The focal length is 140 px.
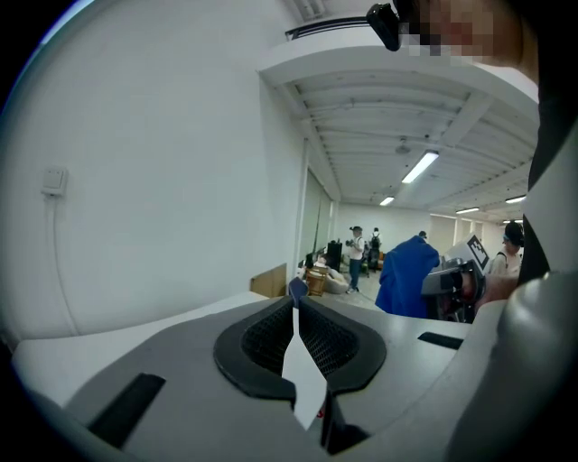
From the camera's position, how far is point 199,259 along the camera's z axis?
618 mm

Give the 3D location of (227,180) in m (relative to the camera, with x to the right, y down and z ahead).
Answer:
(-0.378, -0.285, 0.730)

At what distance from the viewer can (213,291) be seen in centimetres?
71.0

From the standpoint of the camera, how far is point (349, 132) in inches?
63.75

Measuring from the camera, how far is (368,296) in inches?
106.62

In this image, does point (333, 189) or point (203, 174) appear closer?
point (203, 174)

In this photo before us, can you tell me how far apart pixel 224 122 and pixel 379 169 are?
306.1 centimetres

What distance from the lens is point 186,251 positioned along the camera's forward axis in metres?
0.55

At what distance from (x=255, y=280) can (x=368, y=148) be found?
2.53 m

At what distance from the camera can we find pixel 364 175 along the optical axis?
3.02m

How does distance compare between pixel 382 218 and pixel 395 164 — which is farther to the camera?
pixel 382 218

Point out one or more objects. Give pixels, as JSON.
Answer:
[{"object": "blue cloth", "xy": [405, 276]}]

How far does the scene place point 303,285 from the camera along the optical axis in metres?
1.68

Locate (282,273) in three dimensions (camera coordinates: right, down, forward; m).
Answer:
(-0.108, 0.503, 1.495)

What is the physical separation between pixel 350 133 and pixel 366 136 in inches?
9.22

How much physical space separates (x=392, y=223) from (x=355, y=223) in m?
1.47

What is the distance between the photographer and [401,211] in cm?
439.7

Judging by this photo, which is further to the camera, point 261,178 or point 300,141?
point 300,141
